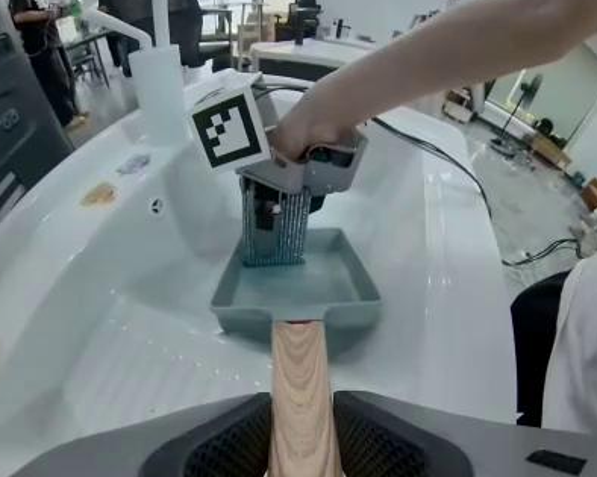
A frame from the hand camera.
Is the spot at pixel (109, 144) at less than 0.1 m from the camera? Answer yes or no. No.
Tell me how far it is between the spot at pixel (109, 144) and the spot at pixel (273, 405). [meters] Around 0.361 m.
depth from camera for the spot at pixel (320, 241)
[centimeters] Around 30.9 cm.
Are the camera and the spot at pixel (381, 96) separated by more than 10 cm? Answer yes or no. Yes.
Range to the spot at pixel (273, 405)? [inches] Around 3.6 in.
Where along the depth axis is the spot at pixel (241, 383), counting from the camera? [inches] Around 5.5 in.
